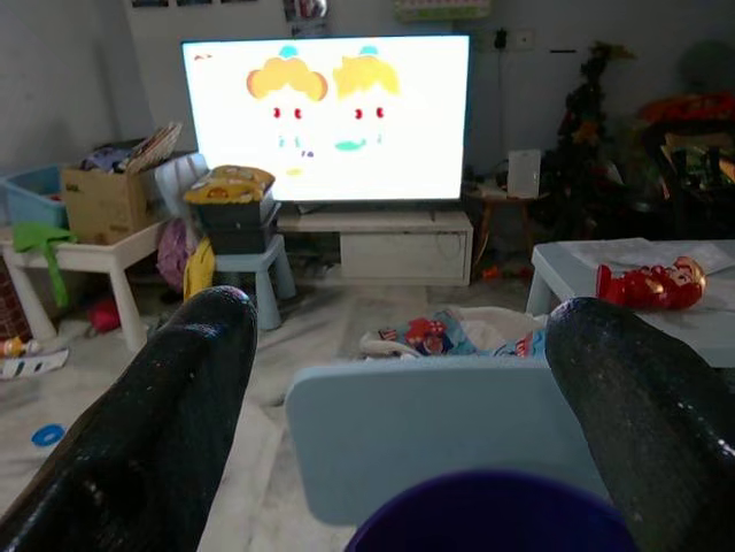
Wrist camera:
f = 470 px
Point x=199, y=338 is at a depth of 3.0 inches.
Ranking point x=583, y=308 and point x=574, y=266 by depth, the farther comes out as point x=574, y=266.
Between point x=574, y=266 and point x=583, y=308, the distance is 44.9 inches.
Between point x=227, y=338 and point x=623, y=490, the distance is 2.8 inches.
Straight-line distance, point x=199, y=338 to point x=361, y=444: 18.4 inches.
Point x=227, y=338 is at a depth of 3.2 inches.
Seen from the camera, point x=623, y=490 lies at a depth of 3.0 inches.
